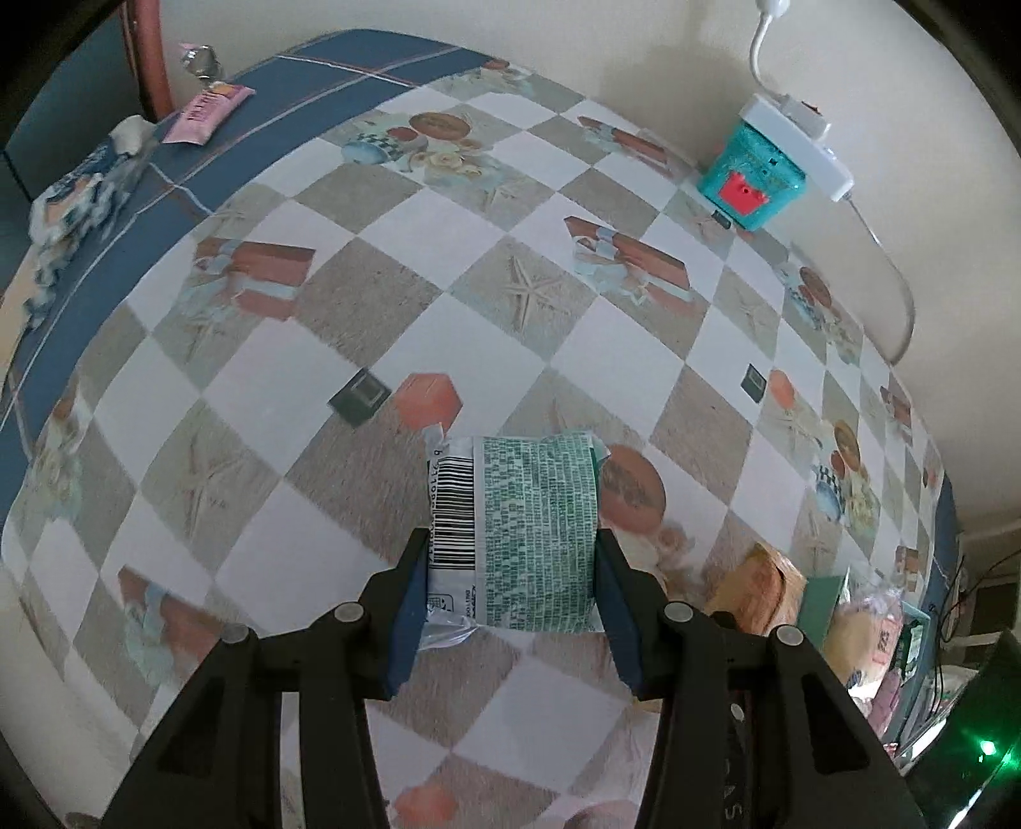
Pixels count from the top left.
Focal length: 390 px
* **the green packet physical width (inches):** 2
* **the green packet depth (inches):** 4
